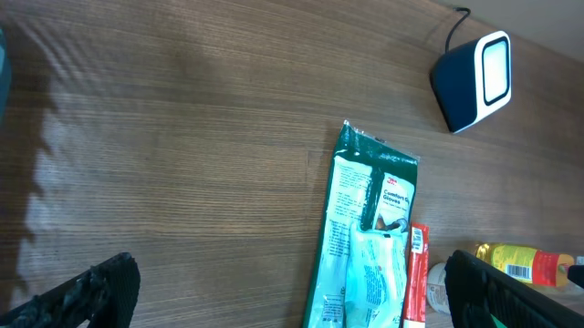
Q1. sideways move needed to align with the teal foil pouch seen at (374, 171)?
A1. right 10.1 cm

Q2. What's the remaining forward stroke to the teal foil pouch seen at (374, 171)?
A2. 25.9 cm

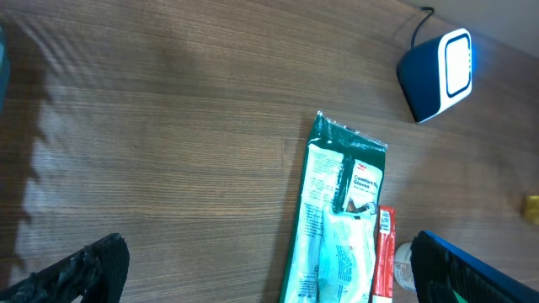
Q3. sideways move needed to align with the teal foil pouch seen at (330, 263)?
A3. right 6.9 cm

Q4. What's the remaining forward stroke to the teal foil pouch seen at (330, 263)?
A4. 15.6 cm

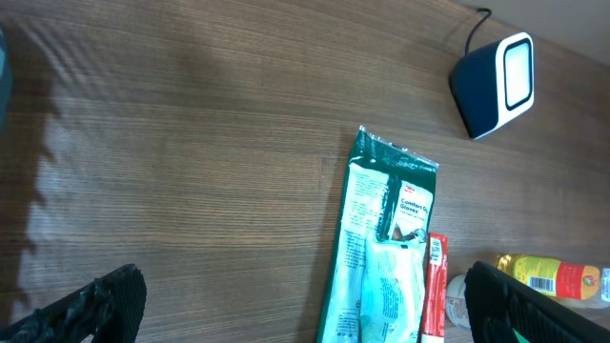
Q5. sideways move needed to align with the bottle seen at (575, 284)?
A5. right 31.7 cm

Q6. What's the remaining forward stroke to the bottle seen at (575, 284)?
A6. 19.5 cm

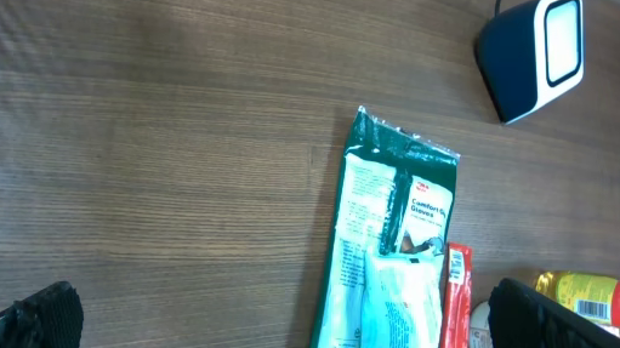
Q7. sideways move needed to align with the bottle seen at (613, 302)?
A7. right 31.3 cm

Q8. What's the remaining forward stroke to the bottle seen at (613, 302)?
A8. 20.7 cm

